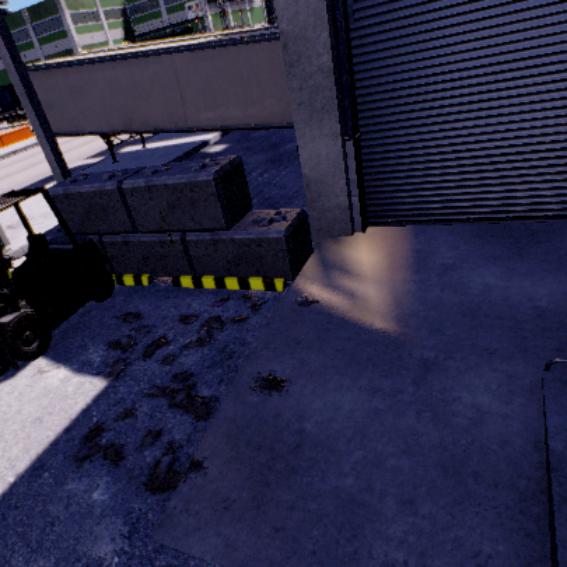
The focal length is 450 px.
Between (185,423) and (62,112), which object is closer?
(185,423)

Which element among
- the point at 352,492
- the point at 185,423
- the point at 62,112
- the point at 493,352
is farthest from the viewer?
the point at 62,112

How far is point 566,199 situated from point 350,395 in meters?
4.39

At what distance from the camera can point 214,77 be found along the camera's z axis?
619 inches

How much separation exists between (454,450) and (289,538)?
157 cm

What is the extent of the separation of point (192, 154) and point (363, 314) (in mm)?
14931

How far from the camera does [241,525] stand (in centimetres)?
370

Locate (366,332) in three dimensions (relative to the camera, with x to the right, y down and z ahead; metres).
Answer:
(0.93, 0.58, 5.21)

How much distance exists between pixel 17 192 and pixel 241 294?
4079 mm

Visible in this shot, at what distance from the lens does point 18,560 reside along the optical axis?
3.77m

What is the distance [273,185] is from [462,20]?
29.8 feet

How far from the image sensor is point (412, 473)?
3.75m

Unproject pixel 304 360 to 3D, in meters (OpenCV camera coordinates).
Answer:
(0.22, 0.88, 5.03)

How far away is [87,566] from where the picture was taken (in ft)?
11.9

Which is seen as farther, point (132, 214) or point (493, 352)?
point (132, 214)

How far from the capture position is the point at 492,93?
6.19 meters

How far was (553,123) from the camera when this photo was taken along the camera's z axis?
613 centimetres

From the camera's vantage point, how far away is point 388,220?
7.58 metres

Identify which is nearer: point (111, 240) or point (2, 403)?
point (2, 403)

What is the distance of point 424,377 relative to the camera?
449 centimetres

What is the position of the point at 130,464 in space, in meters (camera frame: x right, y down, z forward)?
(-1.63, 1.93, 4.55)

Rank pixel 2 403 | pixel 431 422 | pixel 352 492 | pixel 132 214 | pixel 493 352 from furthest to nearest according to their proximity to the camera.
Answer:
pixel 132 214, pixel 2 403, pixel 493 352, pixel 431 422, pixel 352 492

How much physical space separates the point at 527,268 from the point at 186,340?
4570 millimetres
